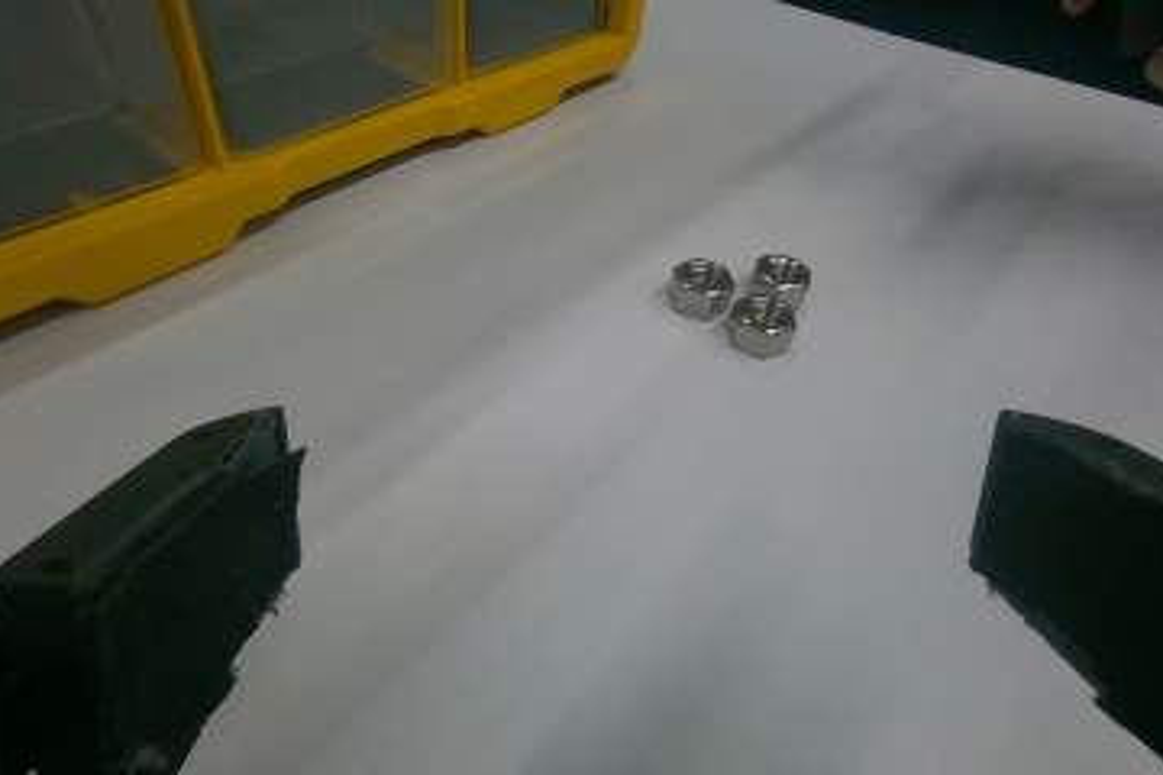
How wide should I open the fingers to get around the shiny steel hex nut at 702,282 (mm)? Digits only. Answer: 22
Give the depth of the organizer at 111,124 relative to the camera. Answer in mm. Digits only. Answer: 225
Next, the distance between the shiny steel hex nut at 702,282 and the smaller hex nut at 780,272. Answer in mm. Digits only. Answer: 33
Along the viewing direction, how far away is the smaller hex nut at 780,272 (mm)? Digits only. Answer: 273
